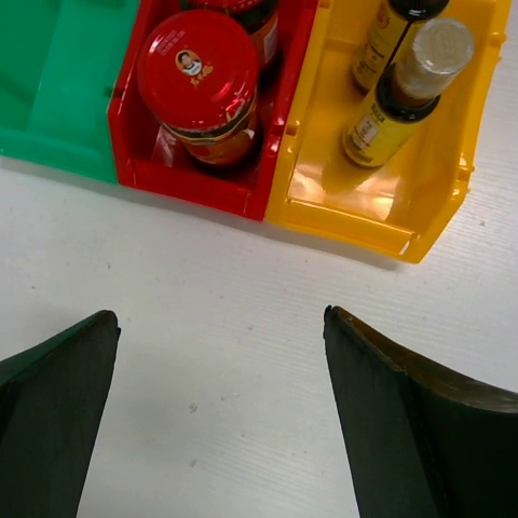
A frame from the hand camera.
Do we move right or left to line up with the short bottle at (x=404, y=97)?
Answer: From what I can see, right.
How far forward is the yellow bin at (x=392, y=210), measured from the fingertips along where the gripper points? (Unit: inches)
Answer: About 6.6 in.
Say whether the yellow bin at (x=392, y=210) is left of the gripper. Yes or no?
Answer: No
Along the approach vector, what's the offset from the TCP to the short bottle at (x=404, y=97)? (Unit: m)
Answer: About 0.132 m along the axis.
